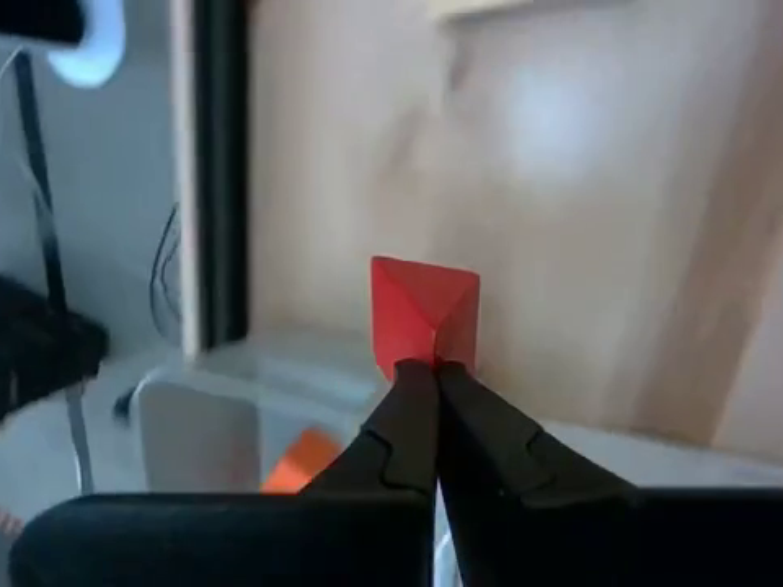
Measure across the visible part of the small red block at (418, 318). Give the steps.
Actual size ≈ 2.5 cm
Endpoints: (371, 318), (477, 318)
Size in the image = 477 - 371 = 106 px
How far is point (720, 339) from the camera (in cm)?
20.2
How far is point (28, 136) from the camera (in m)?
1.504
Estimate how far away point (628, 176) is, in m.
0.198
